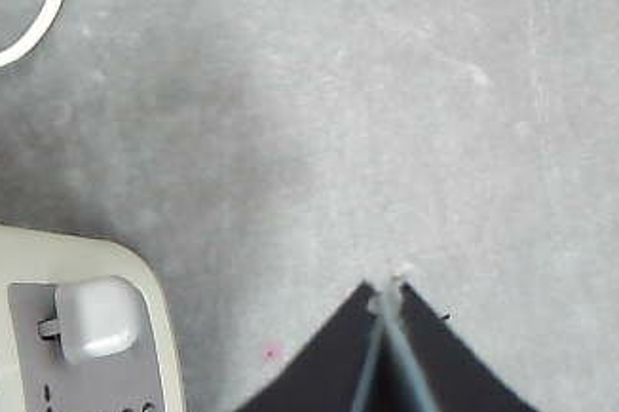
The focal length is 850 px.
The white lever knob located at (95,321): still ahead of the fingertips after they advance 10 cm in the direction they face? (Y/N)
Answer:
Y.
Q: lateral offset of the white lever knob located at (95,321) from the end effector's fingertips.
Answer:
Left by 10.9 cm.
Up or down in my own frame, to aim at the white lever knob located at (95,321)?
Answer:
Down.
